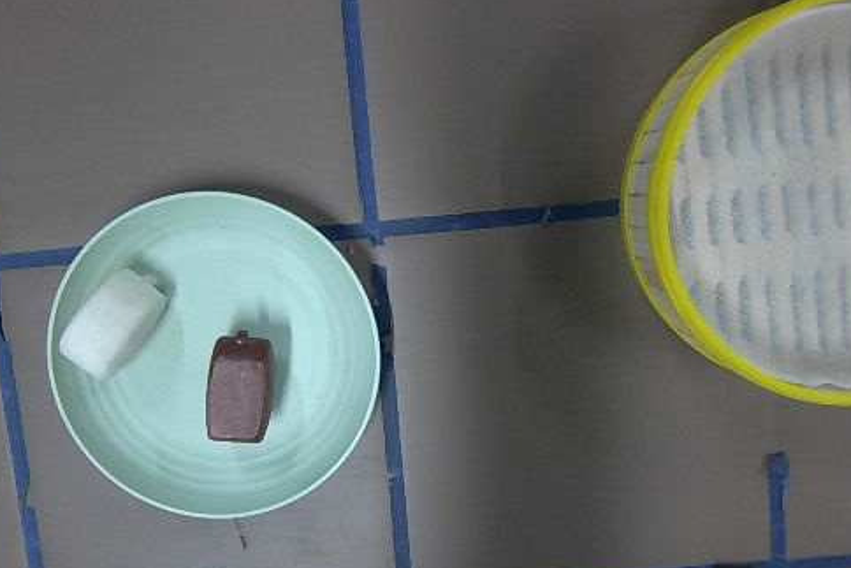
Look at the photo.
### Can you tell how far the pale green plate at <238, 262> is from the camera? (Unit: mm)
499 mm

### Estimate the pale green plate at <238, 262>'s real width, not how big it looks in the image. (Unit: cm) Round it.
20 cm

